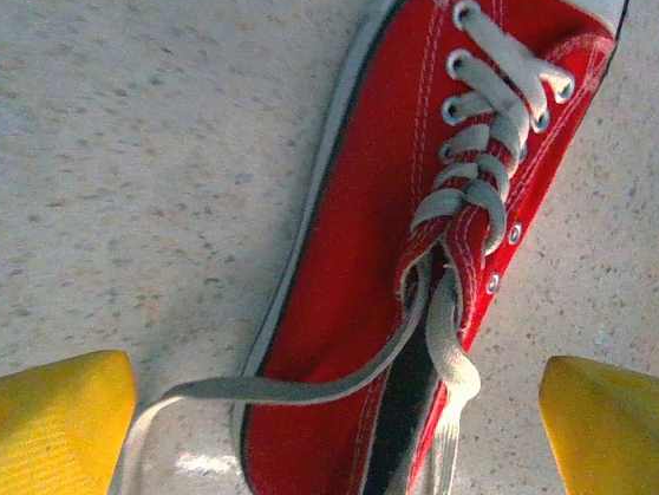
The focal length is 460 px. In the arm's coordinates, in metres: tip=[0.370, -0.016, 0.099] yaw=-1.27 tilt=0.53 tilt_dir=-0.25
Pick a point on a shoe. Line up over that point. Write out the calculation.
Shoe: pixel (475, 69)
Where the gripper would land: (279, 305)
Offset right in the image ≈ 0.062 m
Offset up in the image ≈ 0.079 m
Image right, in the arm's axes = (cos(yaw), sin(yaw)) = (cos(-1.27), sin(-1.27)) = (0.296, -0.955)
Image up, in the arm's axes = (-sin(yaw), cos(yaw)) = (0.955, 0.296)
Move = offset right · image right + offset up · image up = 0.062 · (0.296, -0.955) + 0.079 · (0.955, 0.296) = (0.094, -0.036) m
Target = tip + move = (0.370, -0.016) + (0.094, -0.036) = (0.464, -0.052) m
Distance to move = √(0.094² + (-0.036)²) = 0.101 m
Lined up before the move (within 0.02 m)? 0.101 ≥ 0.02, so no
